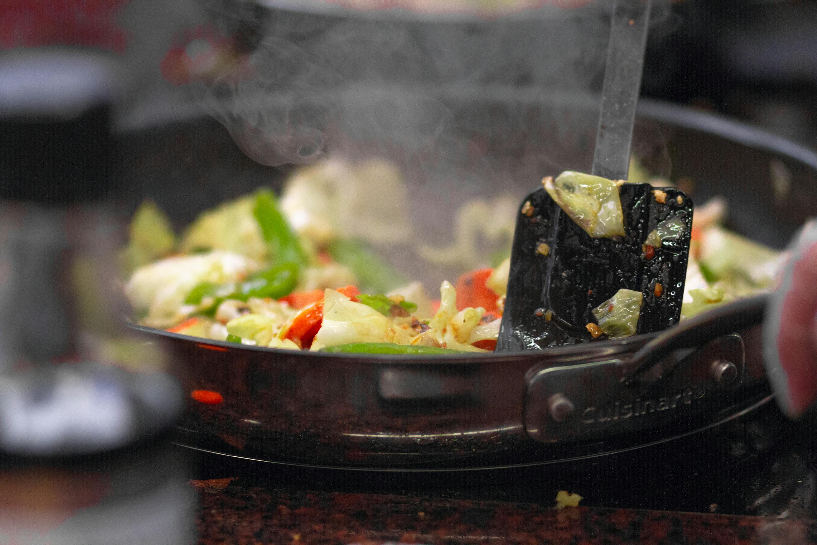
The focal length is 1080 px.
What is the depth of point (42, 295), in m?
0.31
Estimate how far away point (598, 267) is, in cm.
38.4
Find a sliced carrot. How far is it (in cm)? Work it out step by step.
Location: (313, 319)
Edge pixels: (288, 338), (354, 286)
Span in pixels = sqrt((354 - 288)^2 + (338 - 286)^2) = 84 px
Physical span ≈ 3.2 cm
Depth = focal length * physical span / span in pixels = 1080 * 3.2 / 84 = 41.1 cm
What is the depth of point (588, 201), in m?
0.38
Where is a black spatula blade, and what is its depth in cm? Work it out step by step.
Location: (591, 269)
Edge pixels: (505, 306), (691, 226)
Span in pixels = sqrt((691 - 505)^2 + (306 - 226)^2) = 202 px
Physical span ≈ 7.2 cm
Depth = focal length * physical span / span in pixels = 1080 * 7.2 / 202 = 38.5 cm
